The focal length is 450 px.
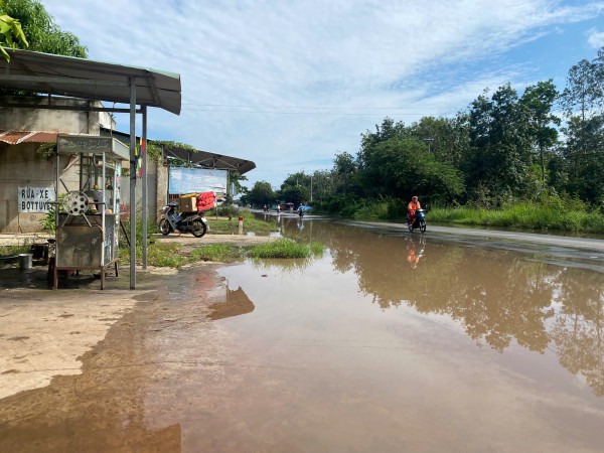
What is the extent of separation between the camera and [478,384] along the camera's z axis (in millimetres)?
3529

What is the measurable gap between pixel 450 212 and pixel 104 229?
28.0 meters

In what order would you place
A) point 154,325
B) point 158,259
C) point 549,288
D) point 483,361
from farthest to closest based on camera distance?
1. point 158,259
2. point 549,288
3. point 154,325
4. point 483,361

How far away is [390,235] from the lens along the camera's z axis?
18719mm

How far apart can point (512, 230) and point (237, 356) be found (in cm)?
2095

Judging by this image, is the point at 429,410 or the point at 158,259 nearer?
the point at 429,410

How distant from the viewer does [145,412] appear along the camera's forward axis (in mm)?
2990

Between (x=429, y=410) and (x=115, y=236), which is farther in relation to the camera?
(x=115, y=236)

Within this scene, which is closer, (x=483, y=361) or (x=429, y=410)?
(x=429, y=410)

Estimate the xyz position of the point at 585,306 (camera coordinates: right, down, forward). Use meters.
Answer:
(3.85, 1.09, 6.08)

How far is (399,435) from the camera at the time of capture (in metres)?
2.76

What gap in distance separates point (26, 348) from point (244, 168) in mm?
24423

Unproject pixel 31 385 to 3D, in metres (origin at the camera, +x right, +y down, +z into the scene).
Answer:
(-2.00, 1.17, 3.32)

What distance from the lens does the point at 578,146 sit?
34.3 meters

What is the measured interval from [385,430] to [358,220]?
32.7 meters

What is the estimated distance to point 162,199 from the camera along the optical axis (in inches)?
773

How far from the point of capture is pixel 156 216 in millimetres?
19031

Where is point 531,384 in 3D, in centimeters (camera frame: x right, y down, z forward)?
(182, 125, 356)

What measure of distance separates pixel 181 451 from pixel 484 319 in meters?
4.15

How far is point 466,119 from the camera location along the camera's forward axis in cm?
4125

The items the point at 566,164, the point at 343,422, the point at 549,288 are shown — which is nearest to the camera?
the point at 343,422

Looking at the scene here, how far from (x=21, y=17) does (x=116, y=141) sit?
10.1 metres

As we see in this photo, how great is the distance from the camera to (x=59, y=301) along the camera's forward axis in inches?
232
